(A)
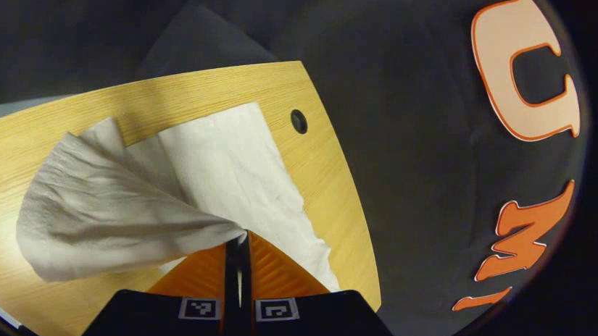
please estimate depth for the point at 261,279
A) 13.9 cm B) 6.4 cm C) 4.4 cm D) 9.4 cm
D
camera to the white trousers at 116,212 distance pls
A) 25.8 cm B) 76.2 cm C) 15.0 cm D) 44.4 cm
C
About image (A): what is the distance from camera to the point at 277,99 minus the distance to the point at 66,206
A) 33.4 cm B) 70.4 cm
A
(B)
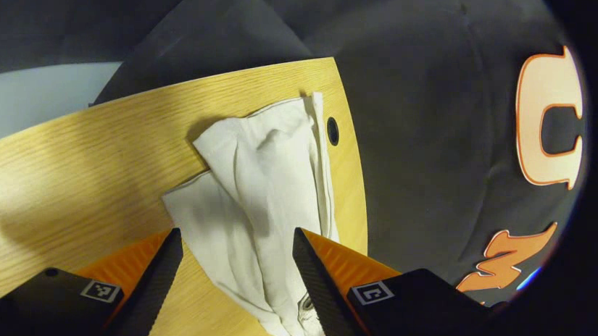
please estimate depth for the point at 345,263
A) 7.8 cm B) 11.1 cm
B
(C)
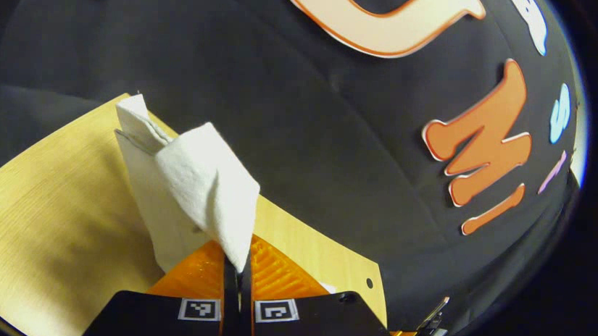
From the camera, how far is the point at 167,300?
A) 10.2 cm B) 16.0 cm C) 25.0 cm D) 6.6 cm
D
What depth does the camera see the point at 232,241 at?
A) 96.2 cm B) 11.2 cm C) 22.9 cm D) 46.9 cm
B
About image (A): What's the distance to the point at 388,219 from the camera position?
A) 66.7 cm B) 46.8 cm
A
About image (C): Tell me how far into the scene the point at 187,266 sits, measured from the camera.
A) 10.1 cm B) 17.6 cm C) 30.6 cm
A
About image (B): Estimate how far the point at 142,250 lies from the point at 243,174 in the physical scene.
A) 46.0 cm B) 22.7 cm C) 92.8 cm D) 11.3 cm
D
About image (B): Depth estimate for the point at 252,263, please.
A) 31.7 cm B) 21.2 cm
B
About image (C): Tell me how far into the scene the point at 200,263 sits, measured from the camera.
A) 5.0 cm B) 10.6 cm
B
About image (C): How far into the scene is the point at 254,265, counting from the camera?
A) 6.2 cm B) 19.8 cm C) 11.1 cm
C
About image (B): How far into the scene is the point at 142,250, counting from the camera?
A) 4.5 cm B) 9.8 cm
B
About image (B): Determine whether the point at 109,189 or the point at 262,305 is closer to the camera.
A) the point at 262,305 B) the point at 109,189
B
